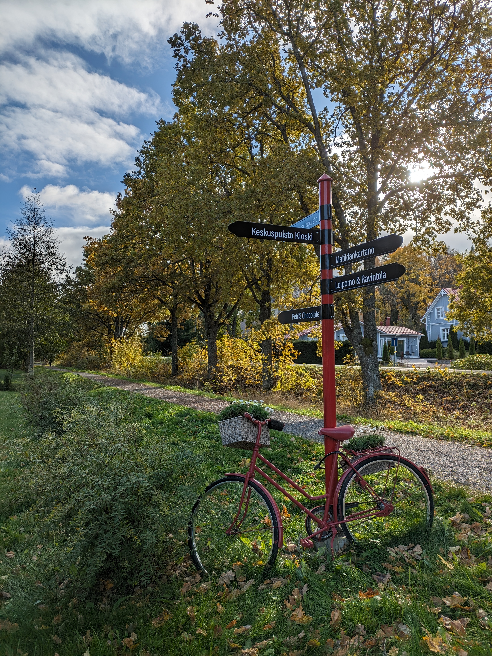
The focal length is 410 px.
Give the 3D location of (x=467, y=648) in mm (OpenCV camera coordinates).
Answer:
(1115, 1608, 2035)

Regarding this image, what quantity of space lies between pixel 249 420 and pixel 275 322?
10705mm

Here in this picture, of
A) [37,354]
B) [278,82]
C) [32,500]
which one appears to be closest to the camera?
[32,500]

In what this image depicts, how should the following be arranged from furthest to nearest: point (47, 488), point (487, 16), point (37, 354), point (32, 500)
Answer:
point (37, 354)
point (487, 16)
point (32, 500)
point (47, 488)

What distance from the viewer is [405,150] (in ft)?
34.3

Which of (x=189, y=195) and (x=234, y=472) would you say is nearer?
(x=234, y=472)

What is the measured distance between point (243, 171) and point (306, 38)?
467cm

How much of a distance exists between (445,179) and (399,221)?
4.98 ft

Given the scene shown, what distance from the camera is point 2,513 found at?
182 inches

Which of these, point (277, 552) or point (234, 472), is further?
point (234, 472)

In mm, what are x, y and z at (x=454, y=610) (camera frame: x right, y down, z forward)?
(1254, 1693, 2434)

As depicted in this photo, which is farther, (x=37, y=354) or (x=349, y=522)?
(x=37, y=354)

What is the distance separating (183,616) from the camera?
2.42 m

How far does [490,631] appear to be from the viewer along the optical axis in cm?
218

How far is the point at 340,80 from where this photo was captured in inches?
407

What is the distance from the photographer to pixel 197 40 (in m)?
12.3

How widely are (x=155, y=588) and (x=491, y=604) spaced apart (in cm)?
208

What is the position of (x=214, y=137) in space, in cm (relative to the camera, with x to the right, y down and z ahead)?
(-103, -623, 1328)

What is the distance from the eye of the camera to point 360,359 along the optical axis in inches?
460

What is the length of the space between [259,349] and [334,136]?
340 inches

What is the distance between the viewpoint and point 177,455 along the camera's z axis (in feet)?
10.3

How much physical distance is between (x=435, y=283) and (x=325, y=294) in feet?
171

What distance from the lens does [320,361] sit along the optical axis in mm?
33781
